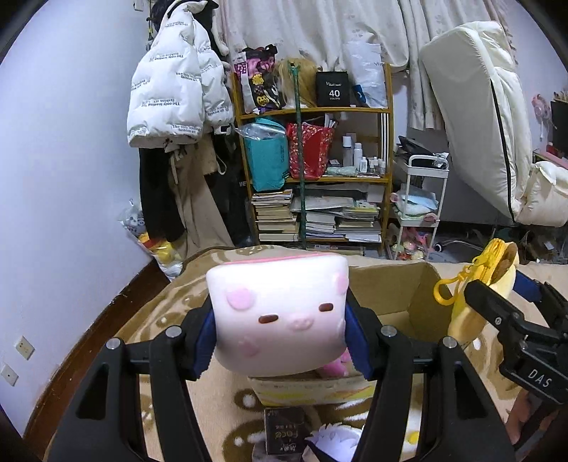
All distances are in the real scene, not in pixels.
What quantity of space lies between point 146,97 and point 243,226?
0.821 m

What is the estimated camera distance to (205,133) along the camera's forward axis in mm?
848

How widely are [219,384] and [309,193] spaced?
0.954m

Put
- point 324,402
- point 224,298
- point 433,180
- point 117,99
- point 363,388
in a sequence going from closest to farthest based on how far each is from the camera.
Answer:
point 224,298 < point 363,388 < point 324,402 < point 117,99 < point 433,180

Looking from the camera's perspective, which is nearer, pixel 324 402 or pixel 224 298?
pixel 224 298

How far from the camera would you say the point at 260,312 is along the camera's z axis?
0.272 ft

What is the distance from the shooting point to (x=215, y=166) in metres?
1.005

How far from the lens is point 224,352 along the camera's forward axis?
0.086 m

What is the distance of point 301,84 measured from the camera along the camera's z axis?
0.802 metres

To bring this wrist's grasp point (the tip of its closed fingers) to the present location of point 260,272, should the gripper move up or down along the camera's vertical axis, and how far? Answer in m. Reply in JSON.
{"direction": "up", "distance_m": 0.019}

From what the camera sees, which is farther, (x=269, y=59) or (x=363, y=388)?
(x=269, y=59)

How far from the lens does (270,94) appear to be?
0.848 metres

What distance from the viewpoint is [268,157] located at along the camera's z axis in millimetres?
907

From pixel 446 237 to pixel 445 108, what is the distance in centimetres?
82.8

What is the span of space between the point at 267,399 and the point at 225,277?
19.7cm

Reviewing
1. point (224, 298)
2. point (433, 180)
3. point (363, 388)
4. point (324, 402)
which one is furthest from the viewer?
point (433, 180)

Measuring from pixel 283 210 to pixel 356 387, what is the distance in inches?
36.88

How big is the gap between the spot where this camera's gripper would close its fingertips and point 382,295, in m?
0.232

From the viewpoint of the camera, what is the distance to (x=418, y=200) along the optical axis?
32.67 inches

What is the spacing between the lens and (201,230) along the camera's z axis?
1086mm

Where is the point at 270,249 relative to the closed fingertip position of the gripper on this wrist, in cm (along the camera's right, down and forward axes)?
(-2.7, 1.0, 42.2)

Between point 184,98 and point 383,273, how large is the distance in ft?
2.505

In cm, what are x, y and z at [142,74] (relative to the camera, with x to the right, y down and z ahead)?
(-49.8, -56.6, 51.0)

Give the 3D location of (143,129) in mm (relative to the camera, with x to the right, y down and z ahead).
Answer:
(-434, -323, 536)

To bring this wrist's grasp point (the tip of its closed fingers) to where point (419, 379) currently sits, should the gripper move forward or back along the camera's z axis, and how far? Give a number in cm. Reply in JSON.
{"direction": "forward", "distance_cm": 6.0}

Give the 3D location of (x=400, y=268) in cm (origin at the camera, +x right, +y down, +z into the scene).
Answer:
(16.7, 5.0, 26.9)

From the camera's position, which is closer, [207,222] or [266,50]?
[266,50]
